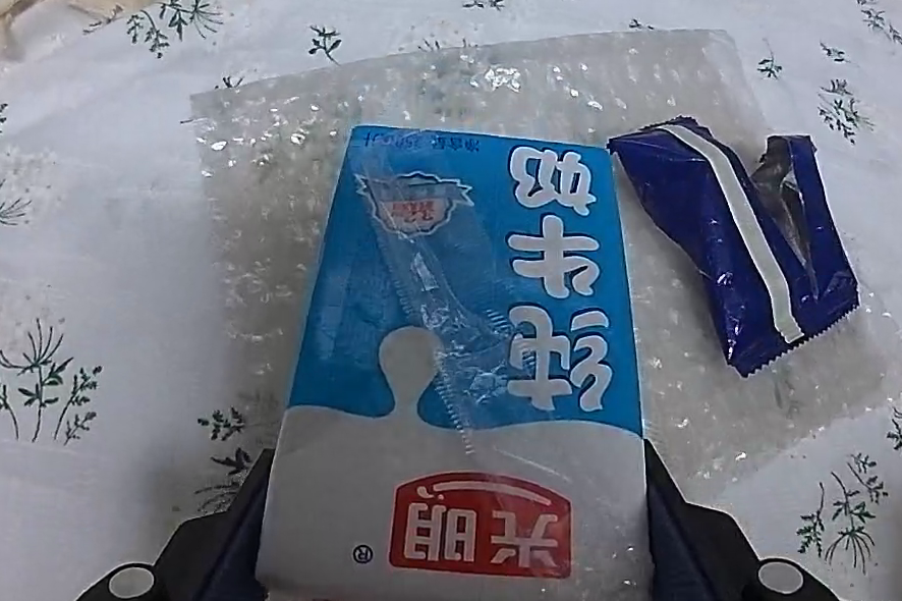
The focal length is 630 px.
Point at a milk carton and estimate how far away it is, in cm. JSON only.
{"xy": [460, 450], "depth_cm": 10.1}
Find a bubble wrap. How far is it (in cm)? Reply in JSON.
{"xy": [268, 138], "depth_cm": 20.4}
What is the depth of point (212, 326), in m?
0.176
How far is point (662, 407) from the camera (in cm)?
18.2
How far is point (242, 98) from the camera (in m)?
0.210
